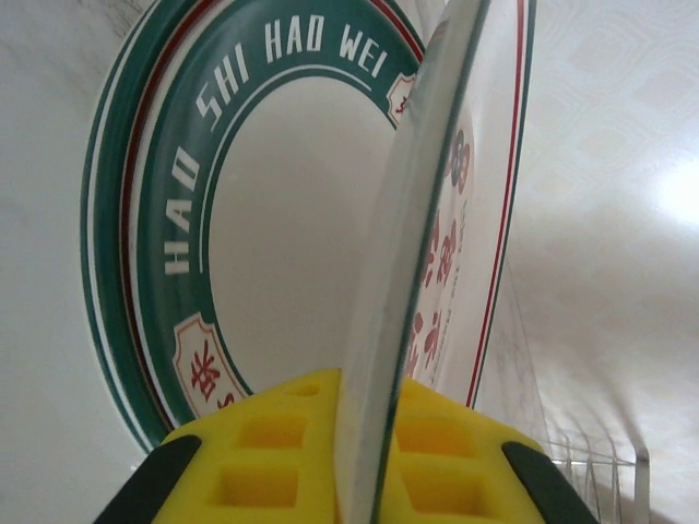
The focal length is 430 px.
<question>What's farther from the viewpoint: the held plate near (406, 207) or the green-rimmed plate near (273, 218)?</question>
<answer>The green-rimmed plate</answer>
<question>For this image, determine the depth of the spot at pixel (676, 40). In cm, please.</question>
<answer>24.9 centimeters</answer>
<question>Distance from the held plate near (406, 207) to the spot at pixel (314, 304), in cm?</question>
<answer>10.2 centimeters</answer>
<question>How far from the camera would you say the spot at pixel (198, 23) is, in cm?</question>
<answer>9.9 centimeters</answer>
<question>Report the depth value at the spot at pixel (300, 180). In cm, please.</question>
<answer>14.6 centimeters</answer>
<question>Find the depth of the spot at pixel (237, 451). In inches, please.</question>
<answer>2.4 inches</answer>
